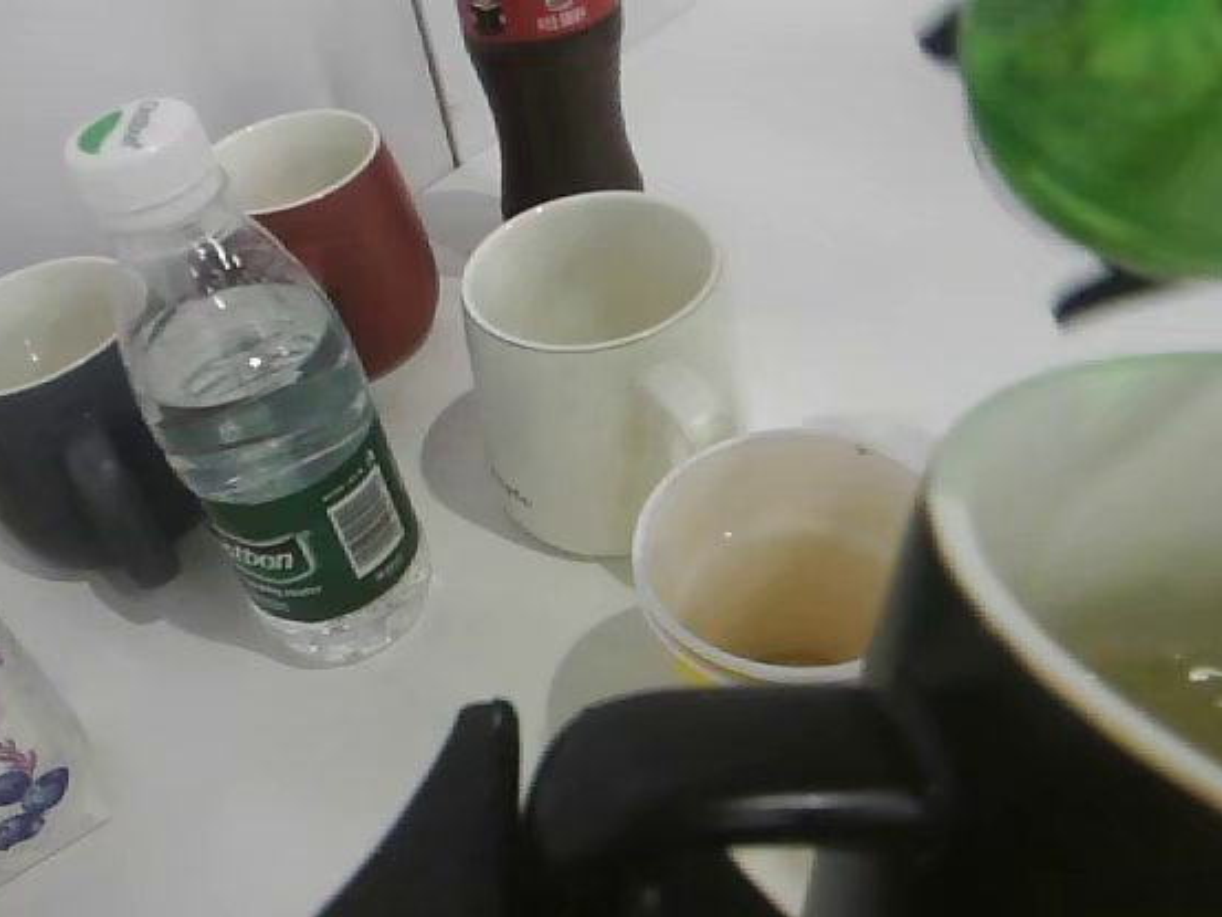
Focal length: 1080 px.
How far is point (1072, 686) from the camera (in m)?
0.069
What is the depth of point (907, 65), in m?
0.552
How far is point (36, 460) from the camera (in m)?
0.345
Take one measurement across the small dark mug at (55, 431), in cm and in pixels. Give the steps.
Physical size ≈ 11.3 cm
Opposite edges: (13, 272), (92, 569)
Apparent size = √((92 − 13)² + (569 − 272)²) = 307 px
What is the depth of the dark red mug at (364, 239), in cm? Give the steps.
Physical size ≈ 10.7 cm
Opposite edges: (270, 118), (431, 326)
Apparent size = √((431 − 270)² + (326 − 118)²) = 263 px
Depth = focal length × physical size ÷ apparent size = 1080 × 10.7 ÷ 263 = 43.9 cm
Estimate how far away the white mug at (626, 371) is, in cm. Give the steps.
Physical size ≈ 7.8 cm
Opposite edges: (478, 393), (730, 356)
Apparent size = √((730 − 478)² + (393 − 356)²) = 255 px
Depth = focal length × physical size ÷ apparent size = 1080 × 7.8 ÷ 255 = 33.0 cm
